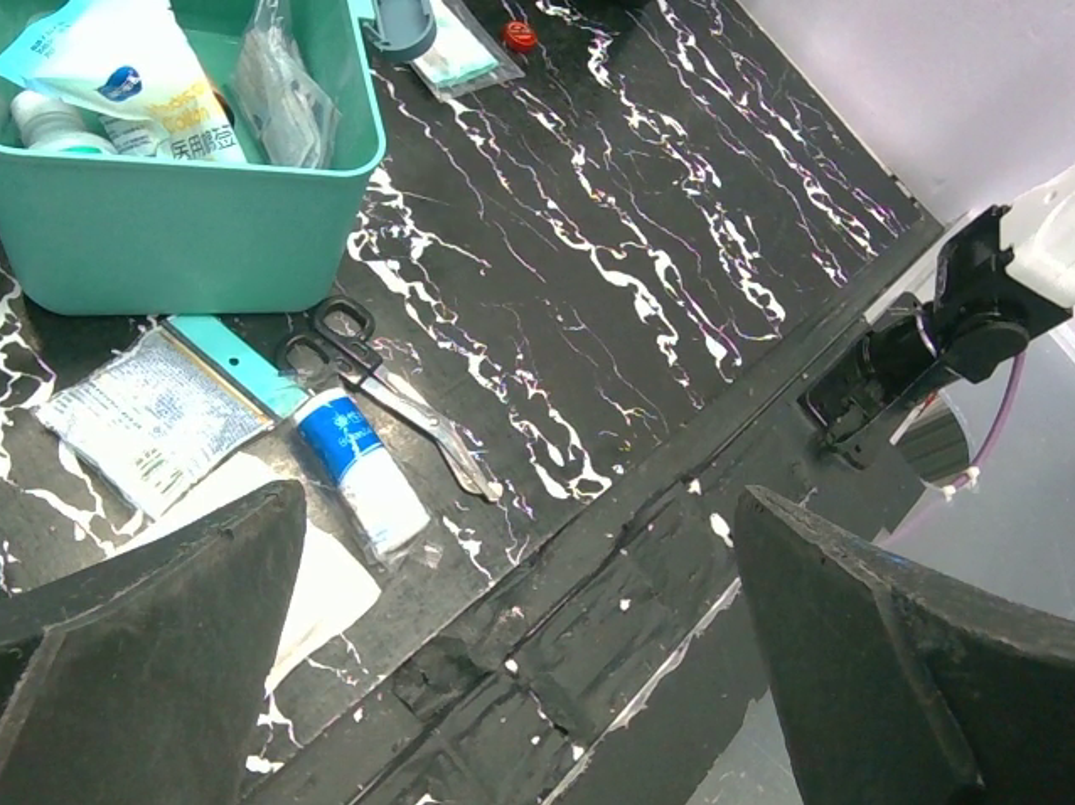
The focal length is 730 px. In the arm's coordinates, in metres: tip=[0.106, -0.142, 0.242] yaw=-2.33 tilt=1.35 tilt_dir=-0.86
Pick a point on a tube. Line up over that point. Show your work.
Tube: at (356, 472)
Going straight down, the gripper lands at: (319, 645)
Offset right in the image ≈ 0.003 m
Offset up in the image ≈ 0.079 m
Image right, in the arm's axes = (cos(yaw), sin(yaw)) = (cos(-2.33), sin(-2.33)) = (-0.688, -0.725)
Image up, in the arm's axes = (-sin(yaw), cos(yaw)) = (0.725, -0.688)
Move = offset right * image right + offset up * image up = 0.003 * (-0.688, -0.725) + 0.079 * (0.725, -0.688) = (0.055, -0.057) m
Goal = tip + move = (0.106, -0.142) + (0.055, -0.057) = (0.161, -0.199) m
Length of the move = sqrt(0.055^2 + (-0.057)^2) = 0.079 m
Lined up before the move (within 0.02 m)? 0.079 >= 0.02, so no
